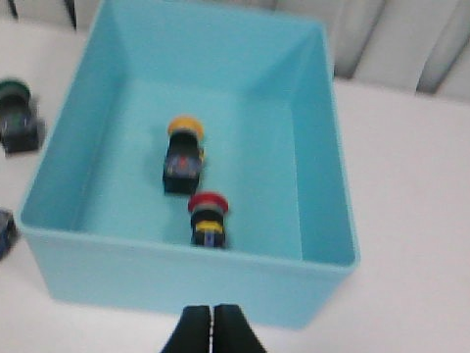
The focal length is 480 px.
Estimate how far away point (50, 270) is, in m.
0.355
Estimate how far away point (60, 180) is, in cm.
40.0
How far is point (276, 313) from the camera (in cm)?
38.5
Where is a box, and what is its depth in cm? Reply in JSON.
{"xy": [248, 71], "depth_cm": 55.9}
